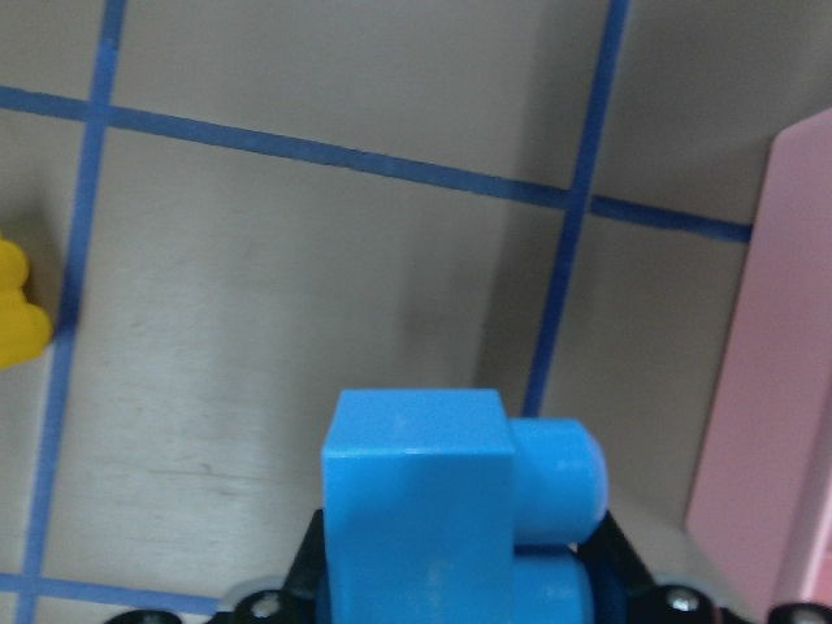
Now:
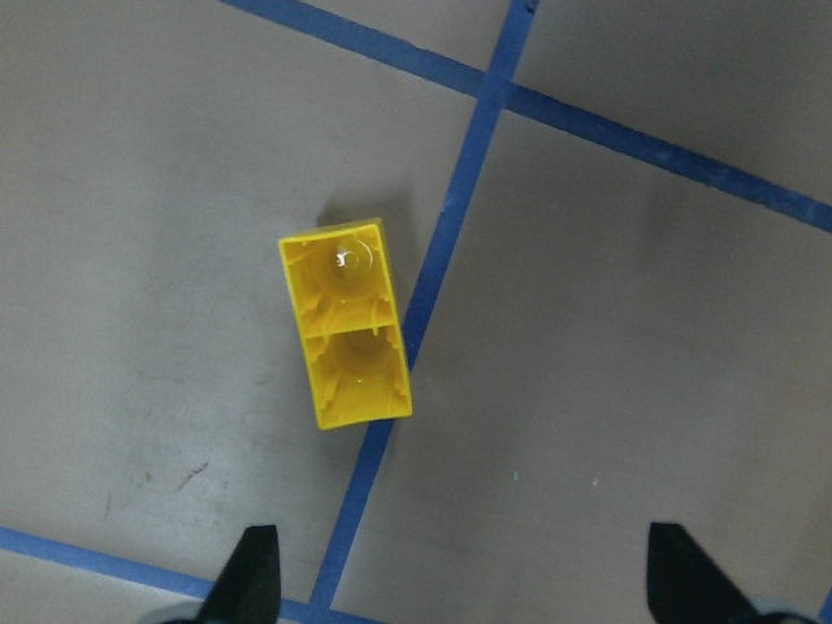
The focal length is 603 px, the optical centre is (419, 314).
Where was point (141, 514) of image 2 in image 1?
out of view
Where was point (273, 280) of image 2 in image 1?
out of view
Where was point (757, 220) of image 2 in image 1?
[341, 182]
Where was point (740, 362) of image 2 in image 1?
[362, 303]
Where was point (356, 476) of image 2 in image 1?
[50, 452]
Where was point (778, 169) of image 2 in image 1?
[347, 138]
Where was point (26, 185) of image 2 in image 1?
out of view
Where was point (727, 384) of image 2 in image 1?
[356, 324]
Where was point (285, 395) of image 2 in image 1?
out of view
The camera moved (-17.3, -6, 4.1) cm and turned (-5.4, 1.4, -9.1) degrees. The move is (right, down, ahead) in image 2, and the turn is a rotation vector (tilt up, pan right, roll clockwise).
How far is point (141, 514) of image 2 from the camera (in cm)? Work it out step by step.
Same point in image 1: out of view, so can't triangulate
Depth by eye ≈ 26.0 cm
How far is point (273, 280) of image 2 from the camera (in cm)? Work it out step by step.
Same point in image 1: out of view, so can't triangulate
Depth by eye ≈ 24.3 cm
